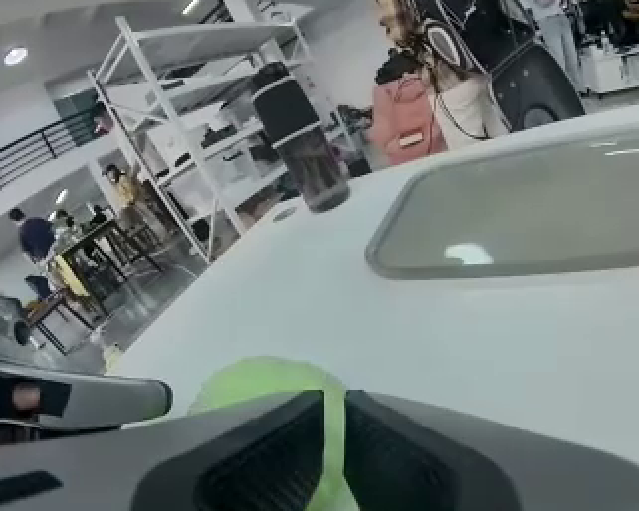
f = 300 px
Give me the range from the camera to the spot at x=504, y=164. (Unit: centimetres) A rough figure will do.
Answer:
Roughly 35cm.
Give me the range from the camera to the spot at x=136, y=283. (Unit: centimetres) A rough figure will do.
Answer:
Roughly 316cm.
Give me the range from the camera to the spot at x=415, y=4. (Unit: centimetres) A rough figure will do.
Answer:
Roughly 76cm.
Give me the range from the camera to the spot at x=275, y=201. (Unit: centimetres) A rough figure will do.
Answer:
Roughly 237cm.
